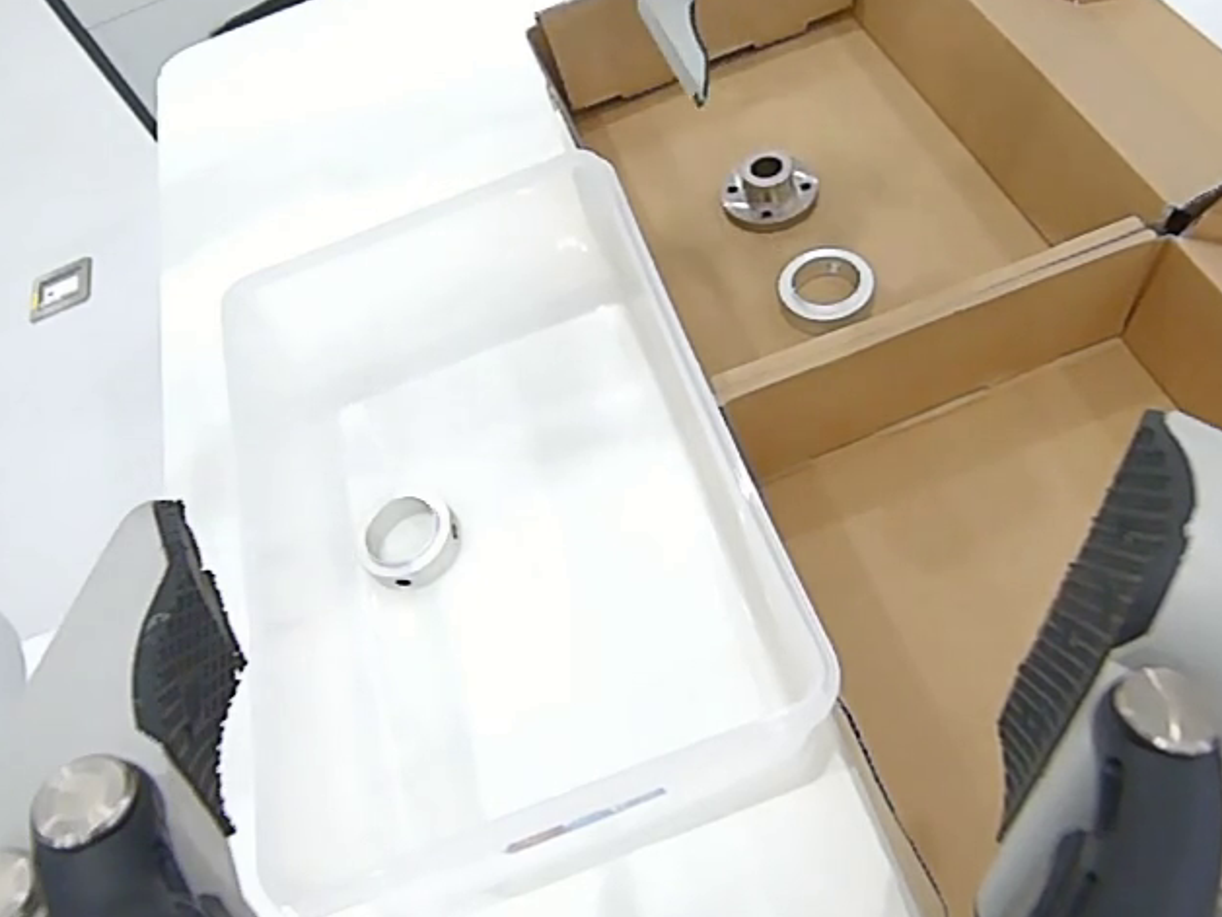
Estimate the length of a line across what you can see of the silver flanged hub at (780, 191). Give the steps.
Real size ≈ 5.4 cm
Endpoints: (722, 191), (818, 191)
Size in the image = 818 - 722 = 96 px
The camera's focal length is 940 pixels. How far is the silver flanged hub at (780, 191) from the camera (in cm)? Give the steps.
Depth = focal length · real size / size in the image = 940 · 5.4 / 96 = 52.9 cm
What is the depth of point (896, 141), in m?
0.55
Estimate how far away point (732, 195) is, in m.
0.54
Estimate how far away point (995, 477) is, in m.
0.42
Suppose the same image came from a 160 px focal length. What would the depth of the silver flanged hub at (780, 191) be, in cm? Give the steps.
Depth = focal length · real size / size in the image = 160 · 5.4 / 96 = 9.0 cm
